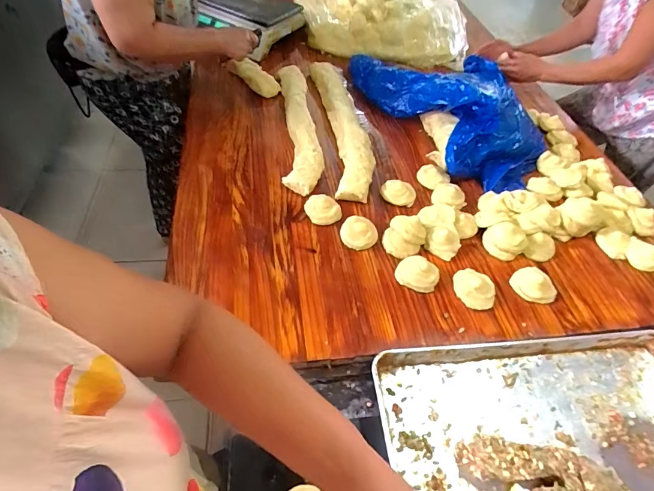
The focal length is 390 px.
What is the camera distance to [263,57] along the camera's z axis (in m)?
1.40

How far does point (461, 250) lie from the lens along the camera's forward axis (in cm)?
86.3

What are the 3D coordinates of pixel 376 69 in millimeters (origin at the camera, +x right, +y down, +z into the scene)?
(161, -571, 1259)

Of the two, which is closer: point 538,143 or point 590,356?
point 590,356

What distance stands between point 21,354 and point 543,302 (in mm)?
851

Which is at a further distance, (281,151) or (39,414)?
(281,151)

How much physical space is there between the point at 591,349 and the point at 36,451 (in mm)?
893

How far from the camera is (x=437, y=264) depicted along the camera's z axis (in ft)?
2.75

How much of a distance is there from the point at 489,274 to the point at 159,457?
73.5cm

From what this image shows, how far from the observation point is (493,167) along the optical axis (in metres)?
1.03

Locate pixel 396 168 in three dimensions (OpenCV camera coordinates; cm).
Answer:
(20.0, -22.1, 110.7)

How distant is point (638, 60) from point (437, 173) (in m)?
0.79

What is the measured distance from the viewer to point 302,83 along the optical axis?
1.19 metres

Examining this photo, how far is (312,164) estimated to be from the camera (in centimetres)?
95.7

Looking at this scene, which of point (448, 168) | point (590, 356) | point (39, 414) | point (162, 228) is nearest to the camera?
point (39, 414)

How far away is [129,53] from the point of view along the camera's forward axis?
94.0 centimetres

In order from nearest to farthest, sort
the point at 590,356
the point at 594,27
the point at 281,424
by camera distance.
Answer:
the point at 281,424 → the point at 590,356 → the point at 594,27

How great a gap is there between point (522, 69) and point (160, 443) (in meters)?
1.54

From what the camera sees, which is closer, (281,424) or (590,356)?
(281,424)

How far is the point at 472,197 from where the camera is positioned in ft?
3.29

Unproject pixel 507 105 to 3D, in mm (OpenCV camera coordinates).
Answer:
(527, -406, 1126)

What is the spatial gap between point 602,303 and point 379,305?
0.48 meters

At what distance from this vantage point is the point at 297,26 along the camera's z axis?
1.46 metres
